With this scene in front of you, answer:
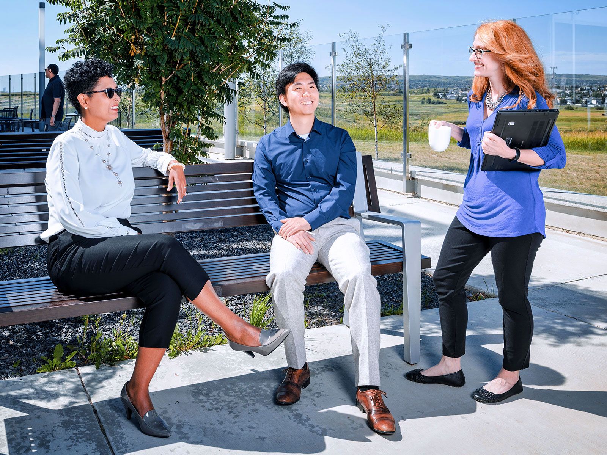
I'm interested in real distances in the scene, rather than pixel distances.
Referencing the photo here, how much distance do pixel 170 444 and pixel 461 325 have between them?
1.50 m

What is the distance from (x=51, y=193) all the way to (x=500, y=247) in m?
2.07

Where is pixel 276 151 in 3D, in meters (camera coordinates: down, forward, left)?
(-0.42, 3.51, 0.15)

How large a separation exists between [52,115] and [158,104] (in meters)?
7.59

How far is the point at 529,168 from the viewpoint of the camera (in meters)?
2.86

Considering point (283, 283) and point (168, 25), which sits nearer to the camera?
point (283, 283)

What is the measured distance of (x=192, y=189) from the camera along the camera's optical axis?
12.8 feet

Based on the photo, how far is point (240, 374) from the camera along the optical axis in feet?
10.9

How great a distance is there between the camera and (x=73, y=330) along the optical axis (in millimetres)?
3963

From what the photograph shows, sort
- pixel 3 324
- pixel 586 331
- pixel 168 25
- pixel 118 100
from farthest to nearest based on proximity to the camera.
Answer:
pixel 168 25
pixel 586 331
pixel 118 100
pixel 3 324

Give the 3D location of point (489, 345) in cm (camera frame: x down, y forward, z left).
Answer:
(69, 372, -109)

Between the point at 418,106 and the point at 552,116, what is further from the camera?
the point at 418,106

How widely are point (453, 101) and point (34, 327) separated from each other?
21.0ft

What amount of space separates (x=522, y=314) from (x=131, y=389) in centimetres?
181

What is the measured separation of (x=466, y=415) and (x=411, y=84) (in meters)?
7.25

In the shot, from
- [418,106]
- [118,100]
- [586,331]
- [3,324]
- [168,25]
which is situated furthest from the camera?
[418,106]

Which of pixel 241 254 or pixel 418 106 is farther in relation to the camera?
pixel 418 106

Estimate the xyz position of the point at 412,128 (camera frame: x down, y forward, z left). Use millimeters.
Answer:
(-1472, 9469, -1619)

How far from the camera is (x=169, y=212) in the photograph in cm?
395

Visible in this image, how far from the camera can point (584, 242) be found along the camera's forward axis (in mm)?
6379

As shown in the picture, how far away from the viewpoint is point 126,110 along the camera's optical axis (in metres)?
13.7

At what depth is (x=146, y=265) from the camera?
2779 millimetres

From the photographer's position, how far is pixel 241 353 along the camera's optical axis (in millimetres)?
3604
